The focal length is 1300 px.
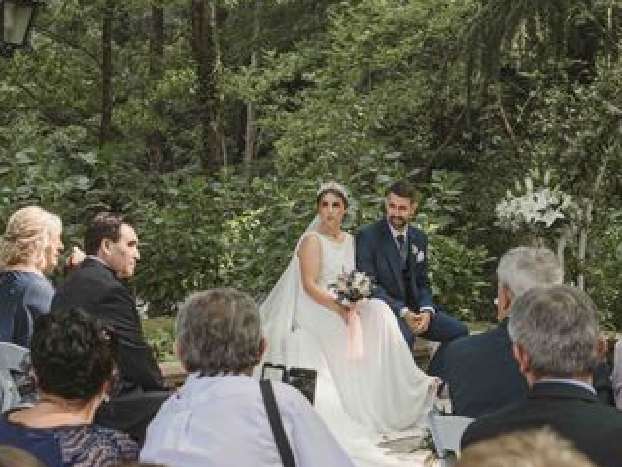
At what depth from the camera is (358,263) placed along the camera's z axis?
9390 millimetres

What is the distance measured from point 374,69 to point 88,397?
16.3 meters

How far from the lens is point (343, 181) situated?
48.2 feet

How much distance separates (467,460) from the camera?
163 centimetres

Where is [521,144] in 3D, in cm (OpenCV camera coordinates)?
(262, -110, 1605)

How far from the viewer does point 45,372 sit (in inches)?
150

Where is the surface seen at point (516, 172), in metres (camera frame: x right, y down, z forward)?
(2.64, -0.79, 16.62)

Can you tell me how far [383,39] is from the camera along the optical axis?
1958 centimetres

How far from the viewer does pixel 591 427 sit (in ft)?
11.4

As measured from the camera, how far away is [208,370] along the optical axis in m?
3.88

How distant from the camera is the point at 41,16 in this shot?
20916 mm

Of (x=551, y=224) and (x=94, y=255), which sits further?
(x=551, y=224)

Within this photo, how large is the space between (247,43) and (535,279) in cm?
1767

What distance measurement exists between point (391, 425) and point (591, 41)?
8760 mm

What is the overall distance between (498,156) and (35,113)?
10076 millimetres

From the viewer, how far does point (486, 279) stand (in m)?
14.5

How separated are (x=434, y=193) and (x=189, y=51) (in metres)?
7.69

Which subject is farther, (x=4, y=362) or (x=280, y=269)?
(x=280, y=269)

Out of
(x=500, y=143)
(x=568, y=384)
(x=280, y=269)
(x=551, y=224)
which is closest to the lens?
(x=568, y=384)

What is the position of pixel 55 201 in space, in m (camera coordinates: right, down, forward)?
(-2.72, -0.34, 13.90)

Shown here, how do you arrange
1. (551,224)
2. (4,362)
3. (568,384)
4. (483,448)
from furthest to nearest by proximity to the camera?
(551,224) → (4,362) → (568,384) → (483,448)

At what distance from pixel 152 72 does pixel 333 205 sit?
12.9m

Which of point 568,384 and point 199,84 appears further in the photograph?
point 199,84
